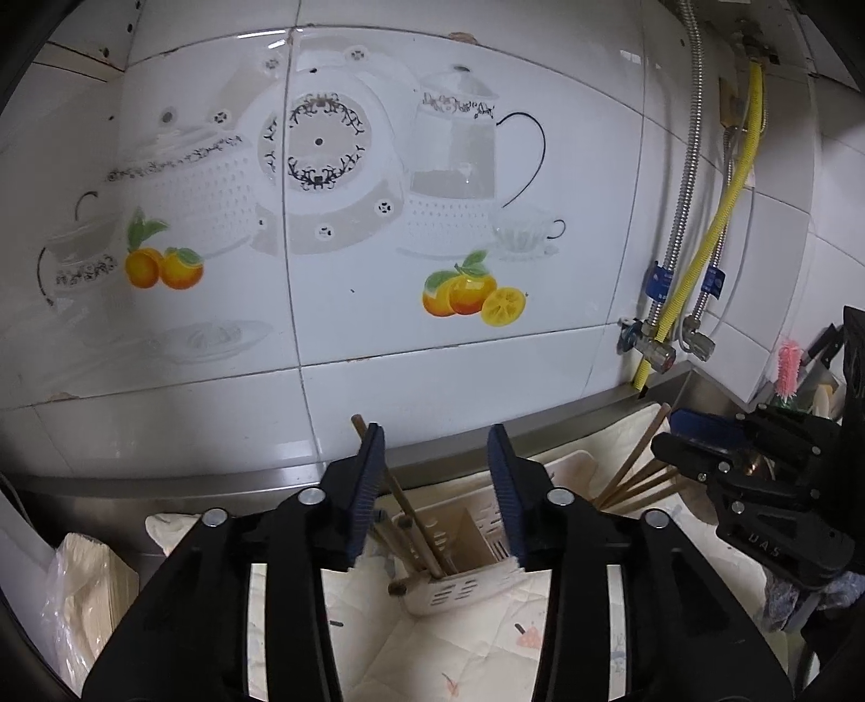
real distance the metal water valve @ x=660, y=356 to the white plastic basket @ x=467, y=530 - 29.1cm
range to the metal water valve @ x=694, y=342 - 38.4cm
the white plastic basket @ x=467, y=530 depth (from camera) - 25.4cm
